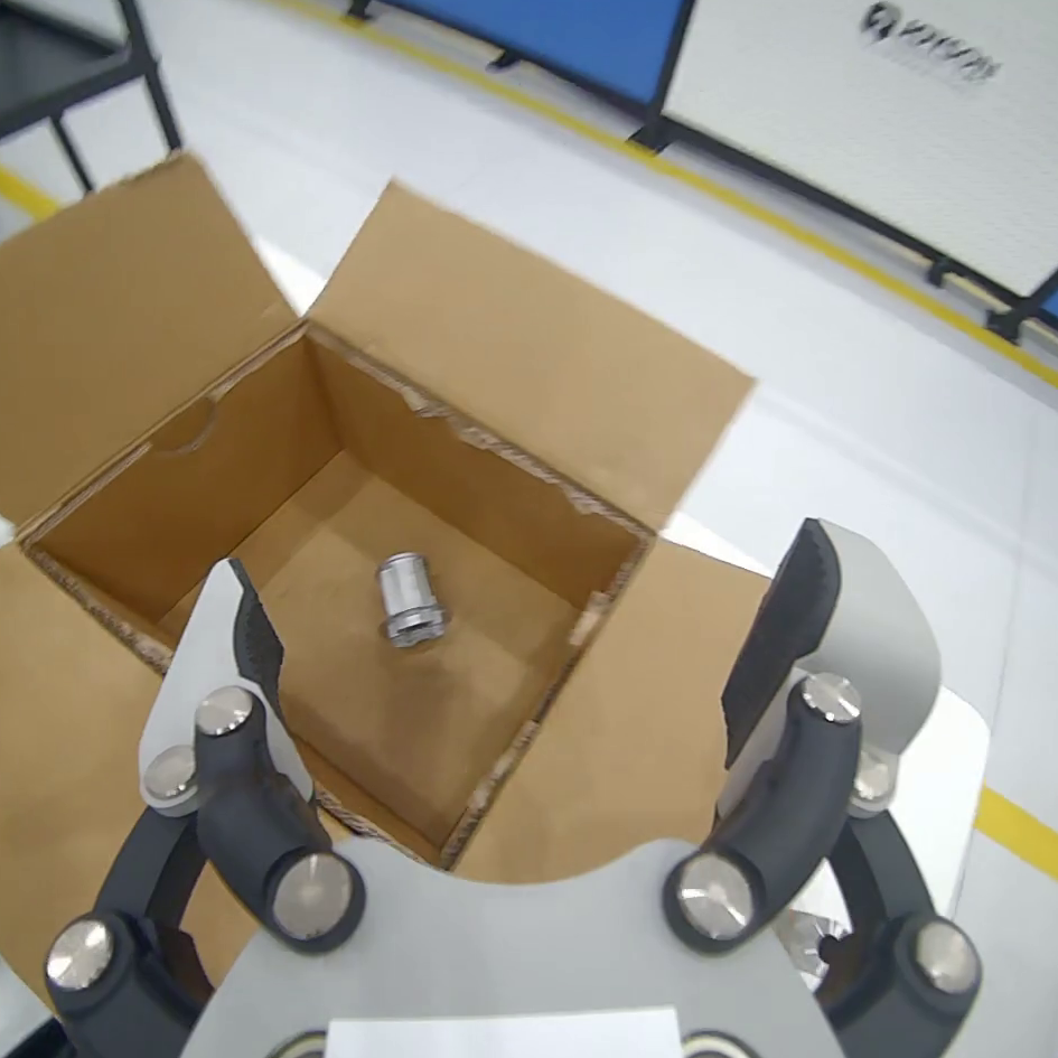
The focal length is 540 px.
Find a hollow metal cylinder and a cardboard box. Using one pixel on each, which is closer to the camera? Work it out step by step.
Hollow metal cylinder: pixel (414, 612), depth ≈ 41.0 cm
Cardboard box: pixel (115, 374), depth ≈ 31.5 cm
Comparison: 31.5 < 41.0
Closer to the camera: cardboard box
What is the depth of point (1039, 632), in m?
1.263
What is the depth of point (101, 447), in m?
0.319
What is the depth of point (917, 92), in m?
1.522
